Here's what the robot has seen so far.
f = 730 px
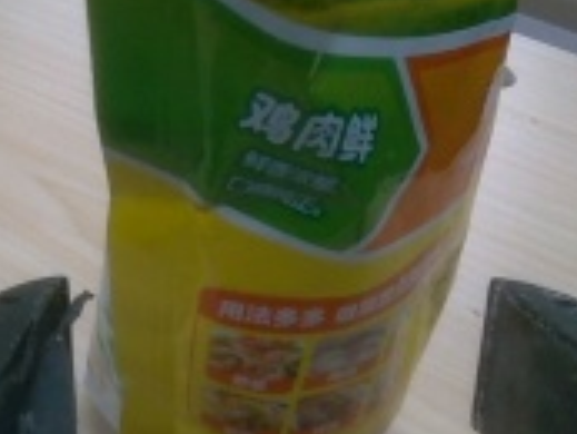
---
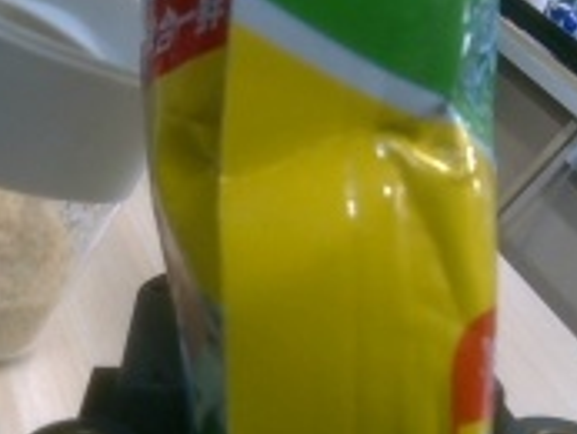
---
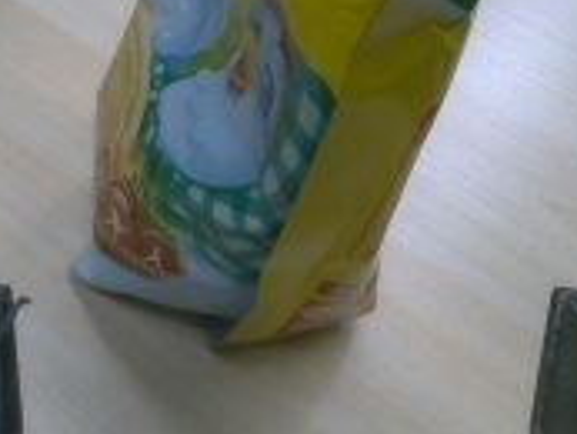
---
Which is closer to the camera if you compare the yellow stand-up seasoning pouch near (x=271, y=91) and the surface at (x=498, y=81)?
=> The yellow stand-up seasoning pouch near (x=271, y=91)
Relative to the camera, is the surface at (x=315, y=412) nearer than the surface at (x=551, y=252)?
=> Yep
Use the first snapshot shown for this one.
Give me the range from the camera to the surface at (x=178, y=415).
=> Around 5.3 in
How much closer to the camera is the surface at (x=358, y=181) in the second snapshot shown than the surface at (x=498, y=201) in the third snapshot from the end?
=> 10.8 in
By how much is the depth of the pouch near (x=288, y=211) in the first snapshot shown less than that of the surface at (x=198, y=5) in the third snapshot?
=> 1.7 in
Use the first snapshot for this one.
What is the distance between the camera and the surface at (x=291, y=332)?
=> Around 4.6 in
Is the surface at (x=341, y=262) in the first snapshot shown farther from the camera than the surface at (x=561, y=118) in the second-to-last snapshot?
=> Nope
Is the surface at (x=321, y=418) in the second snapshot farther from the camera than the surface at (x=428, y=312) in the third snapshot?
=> Nope
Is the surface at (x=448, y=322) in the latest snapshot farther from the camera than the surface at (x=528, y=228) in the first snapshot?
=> Nope
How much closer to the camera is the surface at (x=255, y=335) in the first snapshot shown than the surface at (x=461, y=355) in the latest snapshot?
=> 3.3 in
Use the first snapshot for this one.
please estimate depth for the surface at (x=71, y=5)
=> Around 15.8 in
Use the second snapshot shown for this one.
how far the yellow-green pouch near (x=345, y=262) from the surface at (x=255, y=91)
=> Around 0.6 in
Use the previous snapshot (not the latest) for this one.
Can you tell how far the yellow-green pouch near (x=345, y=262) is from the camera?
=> Around 2.3 in
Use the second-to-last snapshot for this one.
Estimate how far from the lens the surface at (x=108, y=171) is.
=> Around 6.9 in
